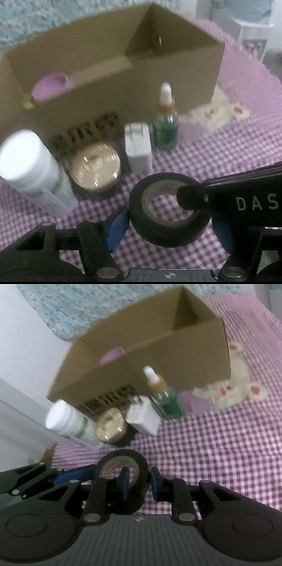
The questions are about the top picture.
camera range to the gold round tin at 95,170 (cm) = 22.4
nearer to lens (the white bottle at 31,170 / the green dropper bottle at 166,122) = white bottle
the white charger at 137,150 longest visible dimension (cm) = 6.3
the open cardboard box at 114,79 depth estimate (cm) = 21.1
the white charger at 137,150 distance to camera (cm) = 23.4
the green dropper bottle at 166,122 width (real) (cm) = 2.7
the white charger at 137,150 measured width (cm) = 3.0
